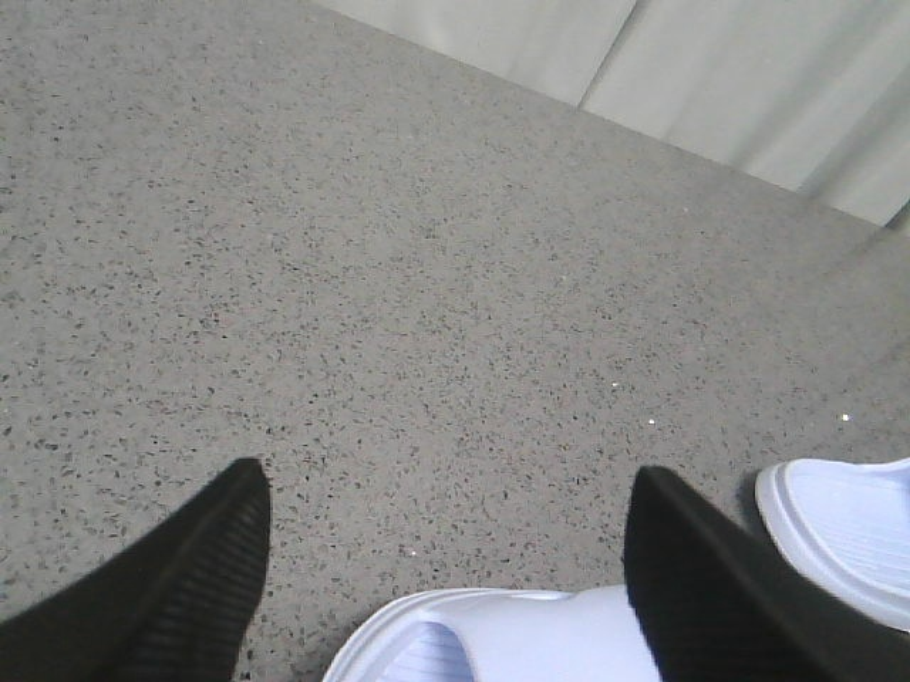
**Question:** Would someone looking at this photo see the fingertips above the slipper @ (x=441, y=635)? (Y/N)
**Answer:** Y.

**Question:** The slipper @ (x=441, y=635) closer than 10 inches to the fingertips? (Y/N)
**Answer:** Y.

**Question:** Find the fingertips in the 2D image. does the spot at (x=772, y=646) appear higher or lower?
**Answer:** Lower.

